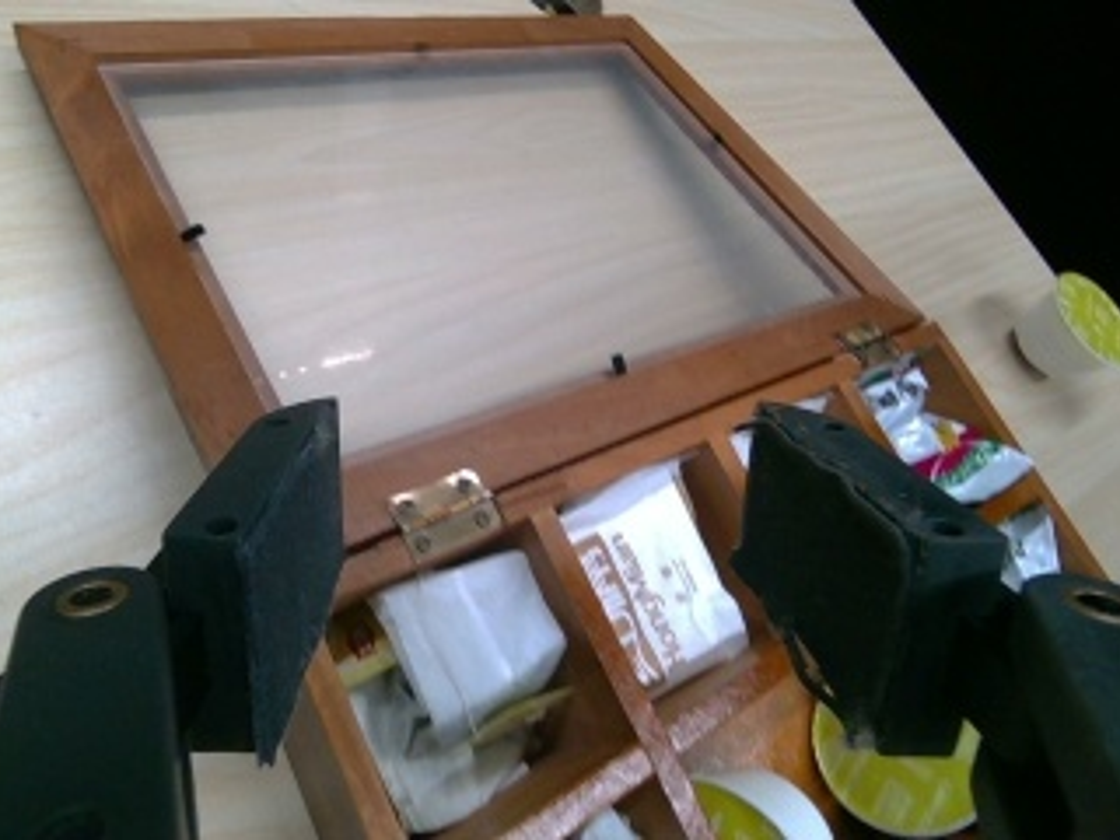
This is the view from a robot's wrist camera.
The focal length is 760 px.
Q: In the real world, how wide is the lone pod?
A: Somewhere near 5.2 centimetres.
